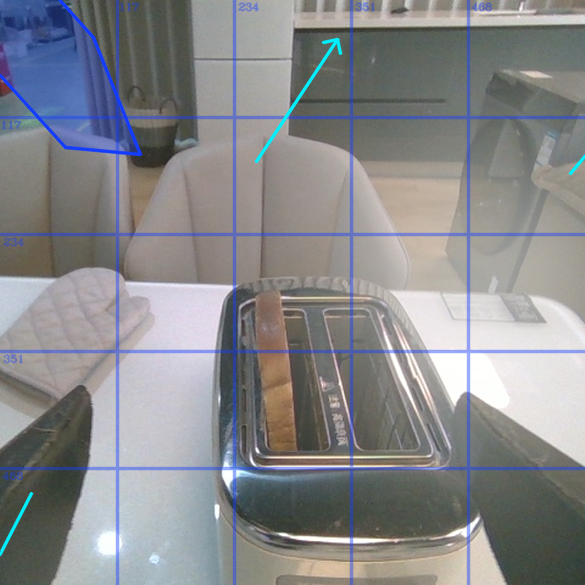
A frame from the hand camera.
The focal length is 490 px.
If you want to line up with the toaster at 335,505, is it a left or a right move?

right

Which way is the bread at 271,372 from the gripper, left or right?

right

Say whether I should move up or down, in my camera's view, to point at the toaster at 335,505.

down

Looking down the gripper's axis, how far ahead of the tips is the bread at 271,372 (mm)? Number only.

170

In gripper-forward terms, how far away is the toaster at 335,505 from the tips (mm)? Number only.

87

